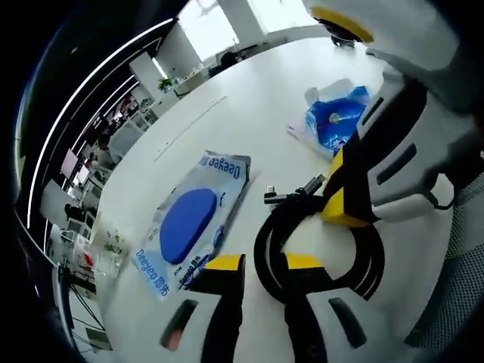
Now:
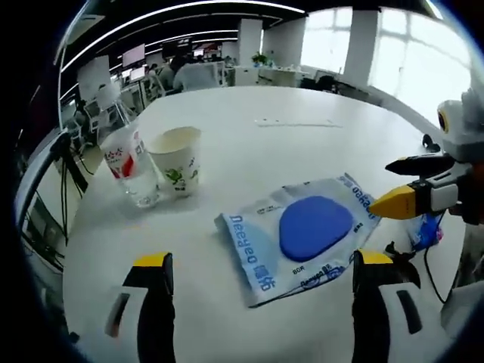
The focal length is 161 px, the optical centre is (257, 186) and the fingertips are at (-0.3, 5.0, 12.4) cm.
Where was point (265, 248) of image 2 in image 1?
[159, 263]
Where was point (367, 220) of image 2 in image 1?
[233, 183]
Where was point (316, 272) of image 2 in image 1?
[187, 268]
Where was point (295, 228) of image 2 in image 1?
[168, 237]
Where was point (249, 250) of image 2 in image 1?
[150, 270]
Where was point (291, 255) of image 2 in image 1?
[170, 261]
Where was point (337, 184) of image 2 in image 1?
[198, 169]
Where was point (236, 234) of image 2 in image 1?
[140, 263]
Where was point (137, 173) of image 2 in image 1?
[94, 260]
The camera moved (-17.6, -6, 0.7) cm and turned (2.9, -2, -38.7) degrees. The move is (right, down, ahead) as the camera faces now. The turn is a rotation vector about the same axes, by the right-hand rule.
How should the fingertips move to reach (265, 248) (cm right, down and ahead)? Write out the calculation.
Same point in image 1: (159, 263)
Lens distortion: too large to triangulate
Depth by eye ≈ 16.5 cm
Right of the camera ≈ 0.9 cm
Down from the camera ≈ 6.7 cm
From the fingertips = (right, down, depth) − fingertips = (0.9, 6.7, 16.5) − (-0.3, 5.0, 12.4) = (1.2, 1.7, 4.1) cm
Would closing now pinch that exact spot? no
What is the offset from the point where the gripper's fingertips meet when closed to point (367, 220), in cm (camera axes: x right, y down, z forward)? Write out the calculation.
Same point in image 1: (233, 183)
Lens distortion: too large to triangulate
Depth by eye ≈ 18.9 cm
Right of the camera ≈ 15.8 cm
Down from the camera ≈ 4.9 cm
From the fingertips = (right, down, depth) − fingertips = (15.8, 4.9, 18.9) − (-0.3, 5.0, 12.4) = (16.1, -0.1, 6.5) cm
Would closing now pinch that exact spot? no
